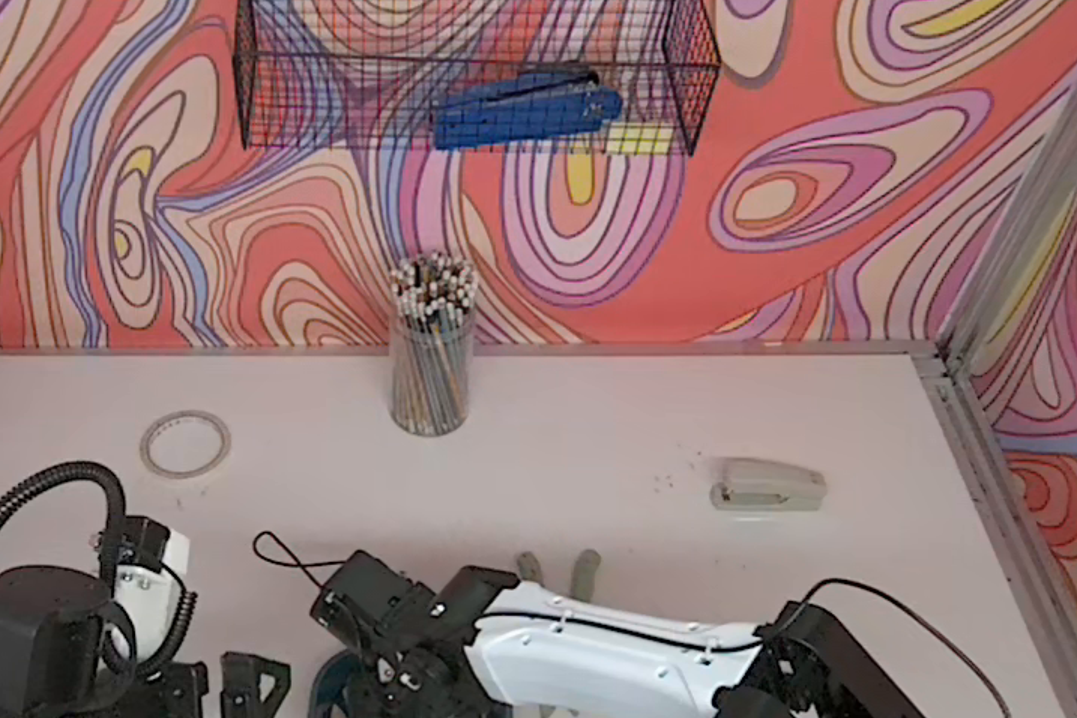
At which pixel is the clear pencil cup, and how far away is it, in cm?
(433, 299), 102.3 cm
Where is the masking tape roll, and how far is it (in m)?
(227, 443), 1.147 m
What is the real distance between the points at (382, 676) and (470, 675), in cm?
19.4
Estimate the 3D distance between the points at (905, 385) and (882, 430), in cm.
9.0
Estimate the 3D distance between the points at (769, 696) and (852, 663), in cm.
4.4
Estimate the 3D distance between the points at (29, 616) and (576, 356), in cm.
84.3
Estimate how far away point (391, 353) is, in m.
1.10
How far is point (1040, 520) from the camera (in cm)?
113.6
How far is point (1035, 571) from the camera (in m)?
1.08
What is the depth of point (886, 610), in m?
0.55
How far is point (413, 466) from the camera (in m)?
1.14
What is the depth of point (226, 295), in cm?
121.2
